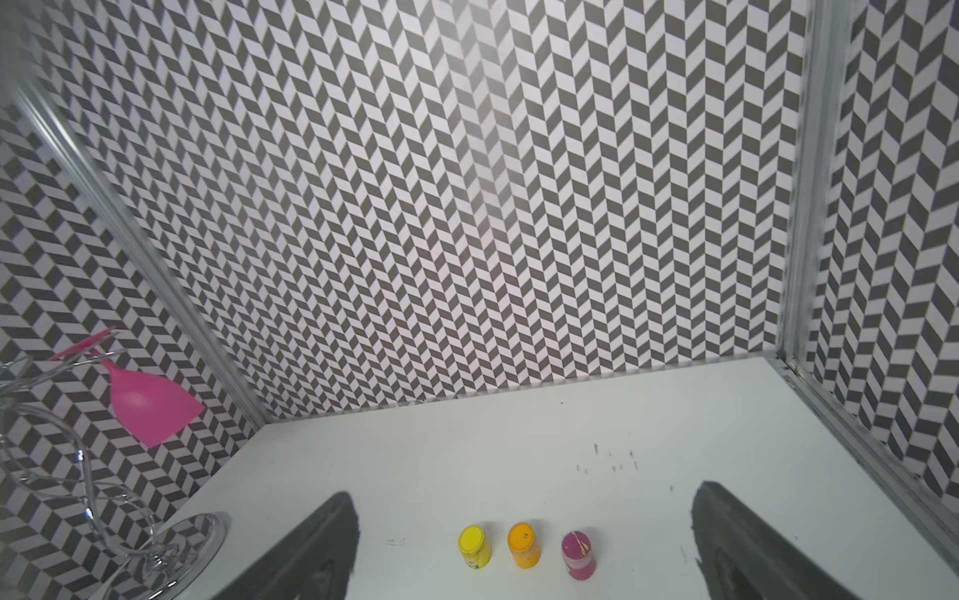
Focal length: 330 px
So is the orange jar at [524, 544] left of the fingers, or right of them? Right
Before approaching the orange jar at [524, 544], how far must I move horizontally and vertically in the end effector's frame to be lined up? 2.0 cm right / 31.4 cm down
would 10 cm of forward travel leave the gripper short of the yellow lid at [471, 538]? Yes
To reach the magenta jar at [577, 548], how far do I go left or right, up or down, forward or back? 7.7 cm right / 29.8 cm down / 16.3 cm forward
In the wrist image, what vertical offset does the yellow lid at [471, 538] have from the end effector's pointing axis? 32.4 cm down
